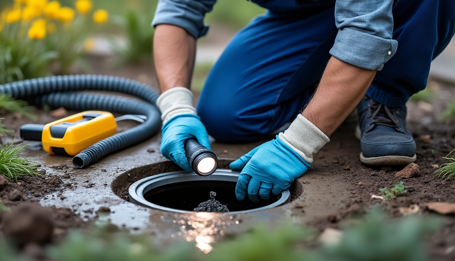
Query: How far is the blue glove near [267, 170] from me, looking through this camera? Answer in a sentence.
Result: Along the camera's viewing axis, the blue glove near [267, 170] is 116 centimeters out.
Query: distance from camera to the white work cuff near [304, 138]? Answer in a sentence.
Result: From where the picture was taken, the white work cuff near [304, 138] is about 116 centimeters away.
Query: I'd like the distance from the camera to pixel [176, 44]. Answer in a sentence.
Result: From where the picture was taken, pixel [176, 44] is about 143 centimeters away.
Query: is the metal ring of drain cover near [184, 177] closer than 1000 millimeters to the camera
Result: no
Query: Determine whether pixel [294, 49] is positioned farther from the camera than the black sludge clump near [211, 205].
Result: yes
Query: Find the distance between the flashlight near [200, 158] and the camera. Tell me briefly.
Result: The flashlight near [200, 158] sits 116 centimeters from the camera.
